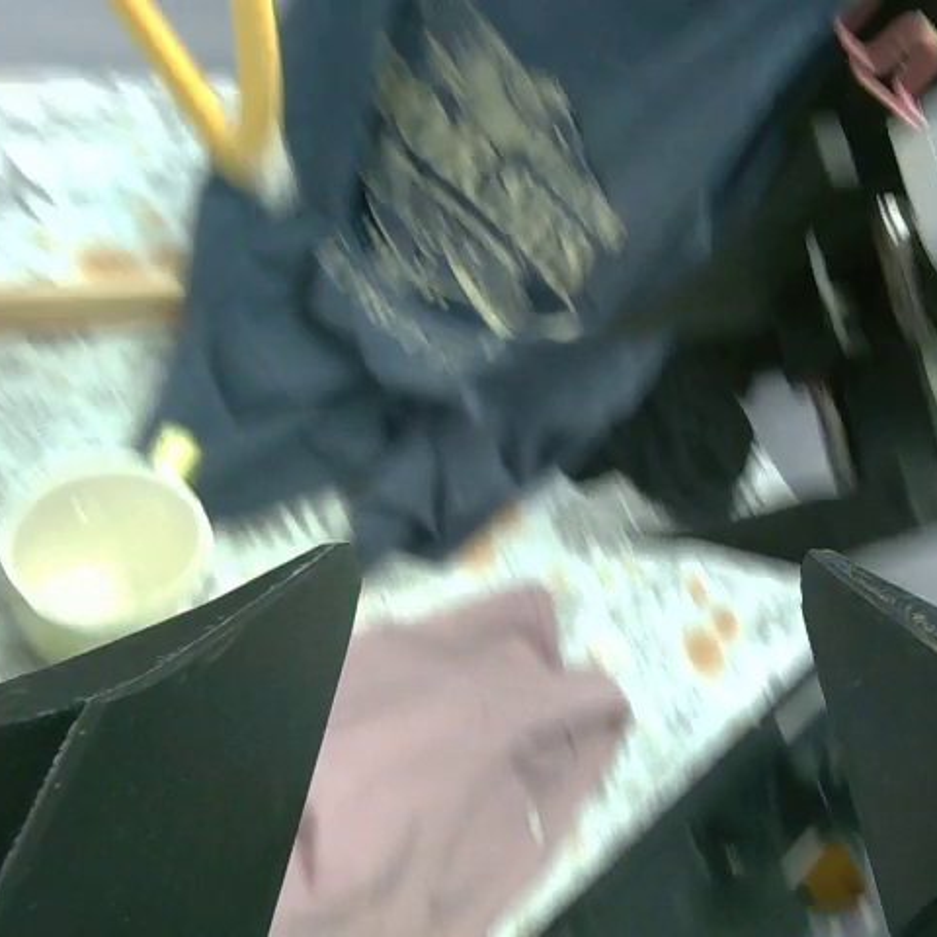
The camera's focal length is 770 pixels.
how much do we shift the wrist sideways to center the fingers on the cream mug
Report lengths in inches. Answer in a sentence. The left-right offset of the cream mug with respect to the end effector is 8.8in left.
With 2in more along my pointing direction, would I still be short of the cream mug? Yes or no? Yes
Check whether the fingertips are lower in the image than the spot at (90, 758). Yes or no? No.
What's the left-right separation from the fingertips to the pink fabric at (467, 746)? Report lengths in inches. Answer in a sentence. The horizontal offset in the image from the tool tip to the pink fabric is 2.7in left.
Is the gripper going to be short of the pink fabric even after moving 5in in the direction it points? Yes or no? No
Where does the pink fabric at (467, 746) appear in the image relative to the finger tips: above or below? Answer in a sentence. In the image, the pink fabric at (467, 746) is below the finger tips.
